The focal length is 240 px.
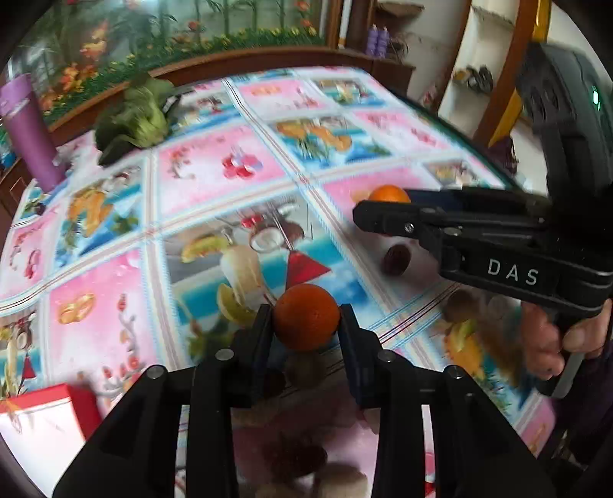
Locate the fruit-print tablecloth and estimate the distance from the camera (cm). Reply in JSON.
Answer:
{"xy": [215, 169], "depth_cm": 21.6}

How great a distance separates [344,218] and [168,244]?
0.144 m

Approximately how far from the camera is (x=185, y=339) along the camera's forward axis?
12.7cm

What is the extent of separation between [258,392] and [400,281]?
0.129 meters

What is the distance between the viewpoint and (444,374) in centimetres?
6.3

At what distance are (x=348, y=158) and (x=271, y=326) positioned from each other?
20.4cm

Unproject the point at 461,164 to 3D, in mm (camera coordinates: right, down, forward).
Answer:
(238, -133, 281)

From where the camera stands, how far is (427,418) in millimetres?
104

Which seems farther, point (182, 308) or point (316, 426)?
point (182, 308)

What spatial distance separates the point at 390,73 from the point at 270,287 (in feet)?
5.163

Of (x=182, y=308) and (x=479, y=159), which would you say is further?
(x=479, y=159)

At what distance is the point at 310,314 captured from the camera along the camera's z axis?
0.103 meters

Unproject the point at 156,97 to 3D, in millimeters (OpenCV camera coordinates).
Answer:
(-187, -197, 207)

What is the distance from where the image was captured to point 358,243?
0.179m

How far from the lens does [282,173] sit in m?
0.217

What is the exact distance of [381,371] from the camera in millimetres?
71

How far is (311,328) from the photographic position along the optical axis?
0.332ft
